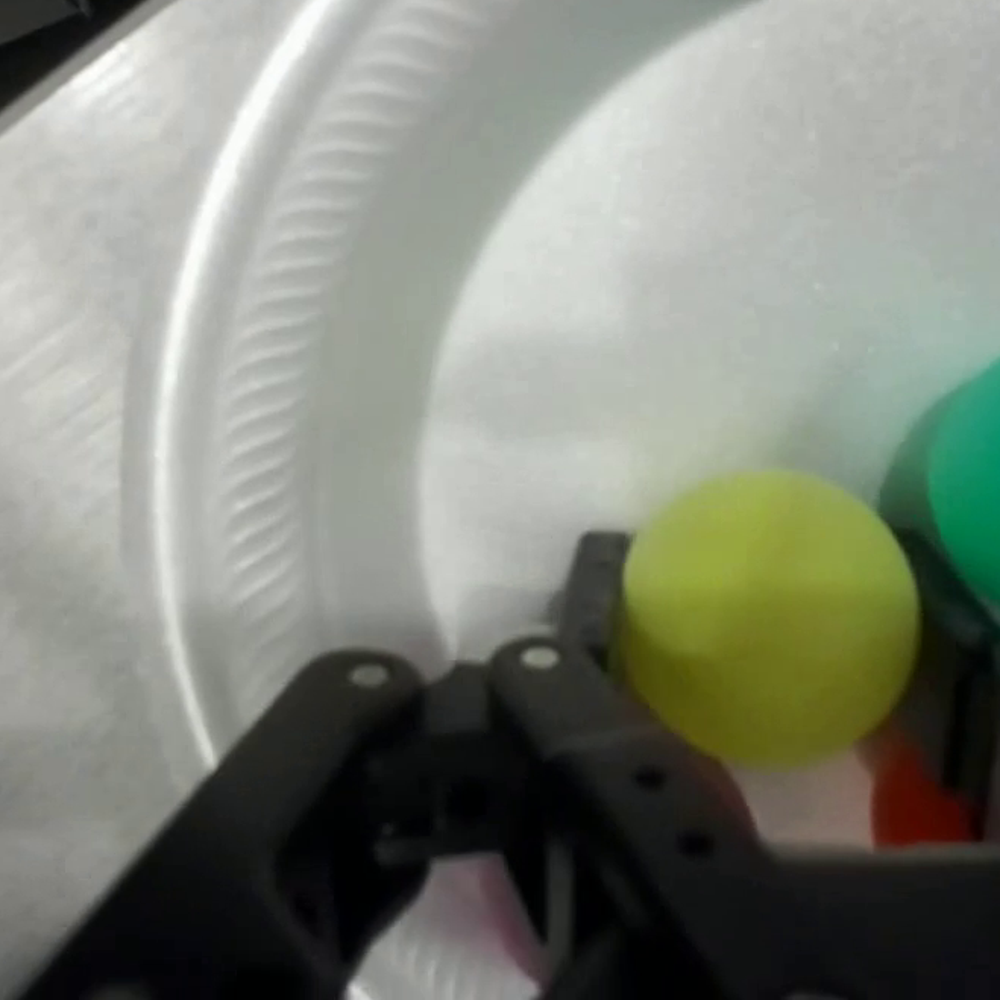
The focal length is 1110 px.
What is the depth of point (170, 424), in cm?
14.7
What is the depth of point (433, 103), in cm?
14.5
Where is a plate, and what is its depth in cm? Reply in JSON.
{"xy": [862, 196], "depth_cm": 16.0}
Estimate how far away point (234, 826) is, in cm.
9.7
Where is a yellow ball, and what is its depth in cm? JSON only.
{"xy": [771, 621], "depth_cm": 14.1}
